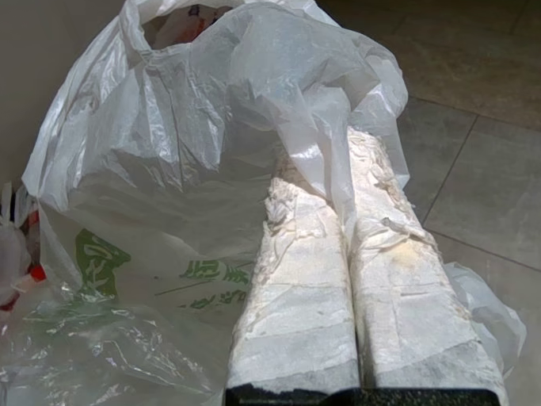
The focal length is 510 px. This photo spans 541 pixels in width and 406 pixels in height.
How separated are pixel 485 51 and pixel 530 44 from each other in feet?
0.42

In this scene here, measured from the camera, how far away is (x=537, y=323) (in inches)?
32.54

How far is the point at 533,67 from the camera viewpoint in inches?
50.04

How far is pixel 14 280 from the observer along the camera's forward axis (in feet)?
3.02

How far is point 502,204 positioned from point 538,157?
0.17m

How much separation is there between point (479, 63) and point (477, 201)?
1.587ft

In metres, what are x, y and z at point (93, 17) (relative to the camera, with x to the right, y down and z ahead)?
(-0.391, -0.408, 1.119)

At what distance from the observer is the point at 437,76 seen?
4.229 feet

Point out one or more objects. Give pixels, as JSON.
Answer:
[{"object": "trash bag", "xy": [177, 151]}]

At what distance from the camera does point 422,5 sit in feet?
5.02

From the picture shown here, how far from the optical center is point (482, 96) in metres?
1.22

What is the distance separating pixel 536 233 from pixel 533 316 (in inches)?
7.05

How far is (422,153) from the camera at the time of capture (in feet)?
3.65

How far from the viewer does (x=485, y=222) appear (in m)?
0.97

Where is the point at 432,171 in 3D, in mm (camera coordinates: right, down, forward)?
(345, -67, 1072)
